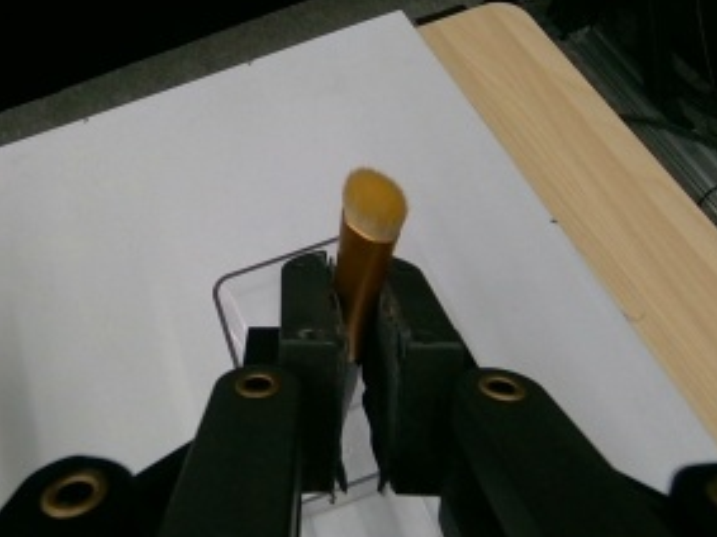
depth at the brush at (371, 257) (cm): 8.2
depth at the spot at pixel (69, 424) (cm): 28.4
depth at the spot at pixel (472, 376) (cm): 7.4
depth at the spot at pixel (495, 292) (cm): 32.8
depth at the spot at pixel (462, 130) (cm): 37.7
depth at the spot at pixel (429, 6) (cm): 130.4
